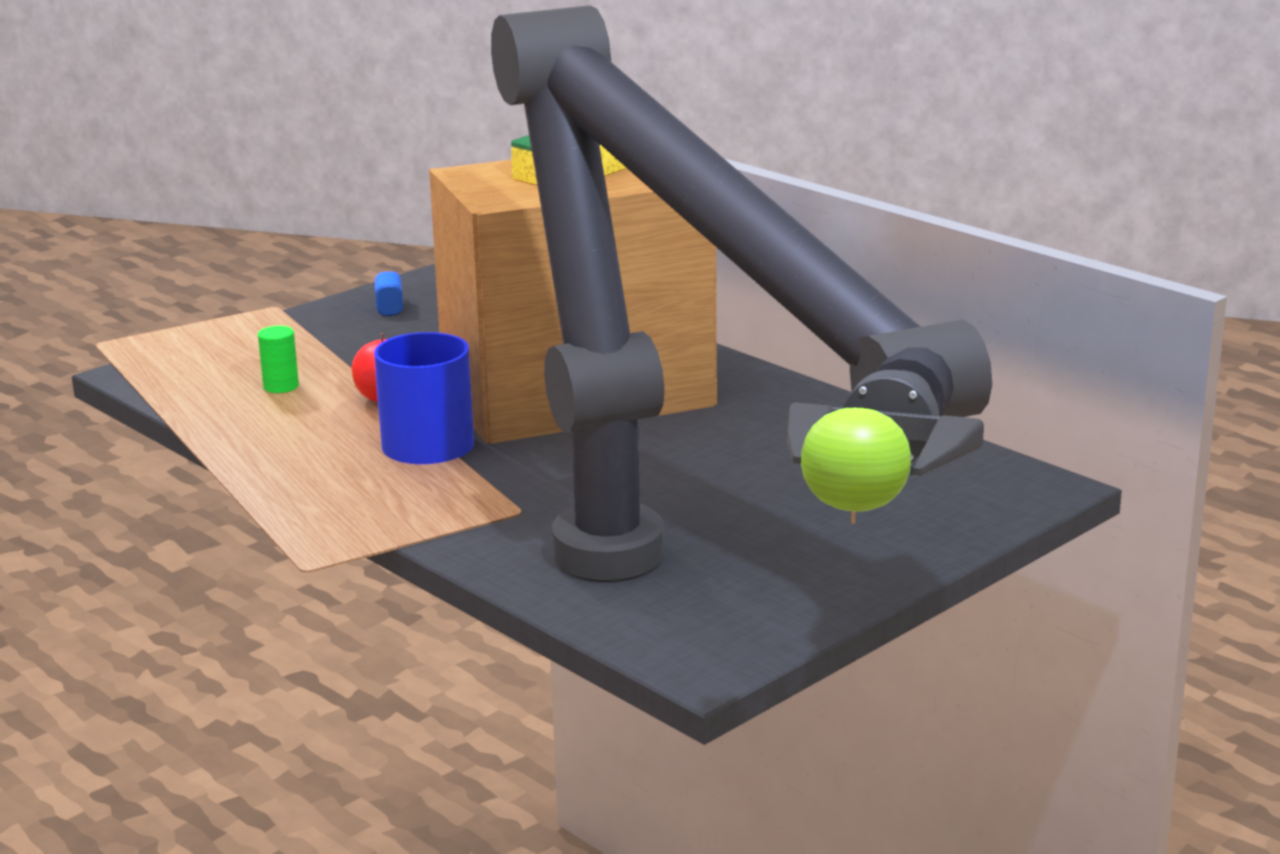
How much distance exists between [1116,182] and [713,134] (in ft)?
3.230

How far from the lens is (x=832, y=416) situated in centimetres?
123.6

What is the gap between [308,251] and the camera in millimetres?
5309

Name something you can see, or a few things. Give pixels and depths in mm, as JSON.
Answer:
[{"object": "charger", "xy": [388, 293], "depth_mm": 2276}]

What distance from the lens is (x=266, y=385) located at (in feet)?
6.832

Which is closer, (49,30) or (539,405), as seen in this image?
(539,405)

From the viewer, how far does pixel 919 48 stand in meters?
4.718

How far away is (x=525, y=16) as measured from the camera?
5.346ft

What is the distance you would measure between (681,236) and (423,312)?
45.5 cm

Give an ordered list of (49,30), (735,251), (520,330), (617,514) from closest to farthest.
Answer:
(735,251), (617,514), (520,330), (49,30)

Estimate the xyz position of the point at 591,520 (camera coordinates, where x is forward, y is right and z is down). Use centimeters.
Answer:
(170.0, -4.1, 7.9)

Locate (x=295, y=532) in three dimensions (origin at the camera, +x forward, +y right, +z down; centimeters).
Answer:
(179.3, -30.9, 9.5)

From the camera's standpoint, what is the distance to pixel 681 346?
1998 millimetres

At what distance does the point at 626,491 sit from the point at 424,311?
679 millimetres

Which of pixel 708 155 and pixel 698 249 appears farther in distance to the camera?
pixel 698 249

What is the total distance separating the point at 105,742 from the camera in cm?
316.3

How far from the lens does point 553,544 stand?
5.661 ft

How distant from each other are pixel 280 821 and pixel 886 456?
1.956 meters
